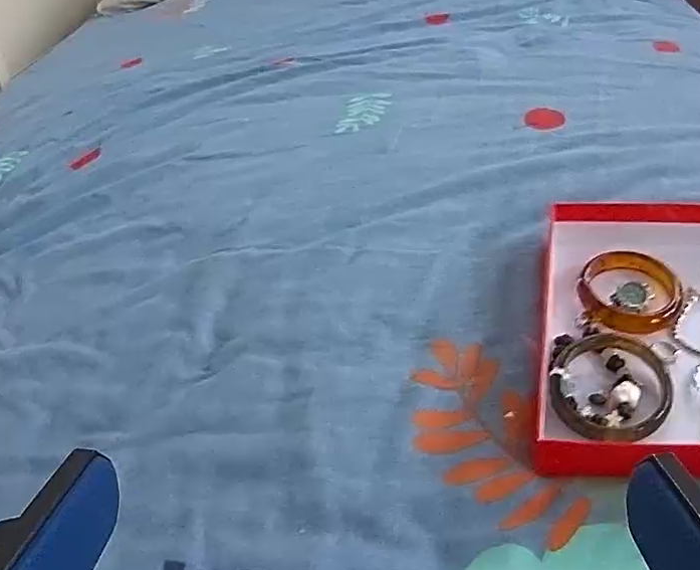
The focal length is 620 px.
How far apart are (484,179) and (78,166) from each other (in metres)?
0.50

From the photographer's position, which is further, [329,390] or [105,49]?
[105,49]

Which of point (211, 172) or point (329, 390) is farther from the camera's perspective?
point (211, 172)

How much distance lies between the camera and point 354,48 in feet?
2.77

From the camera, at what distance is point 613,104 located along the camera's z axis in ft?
2.02

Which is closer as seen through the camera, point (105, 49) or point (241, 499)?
point (241, 499)

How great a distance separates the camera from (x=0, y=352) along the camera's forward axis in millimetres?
480

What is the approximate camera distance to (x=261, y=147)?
65.2cm

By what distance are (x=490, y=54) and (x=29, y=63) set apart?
1545 mm

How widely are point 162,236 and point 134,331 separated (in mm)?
116

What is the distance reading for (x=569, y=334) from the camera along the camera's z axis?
38.5 centimetres

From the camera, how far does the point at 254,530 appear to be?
1.065 ft

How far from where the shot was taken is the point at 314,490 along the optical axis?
33.6cm

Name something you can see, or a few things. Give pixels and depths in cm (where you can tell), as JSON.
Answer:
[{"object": "bed", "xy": [257, 196], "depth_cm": 57.2}, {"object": "amber bangle", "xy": [627, 292]}, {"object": "dark beaded bracelet", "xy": [609, 387]}]

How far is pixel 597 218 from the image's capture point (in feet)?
1.41

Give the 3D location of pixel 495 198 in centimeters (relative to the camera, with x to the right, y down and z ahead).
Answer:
(12.3, -7.3, 51.1)

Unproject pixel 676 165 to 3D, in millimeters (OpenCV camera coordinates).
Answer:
(293, -108, 496)

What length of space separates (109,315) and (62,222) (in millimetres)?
189
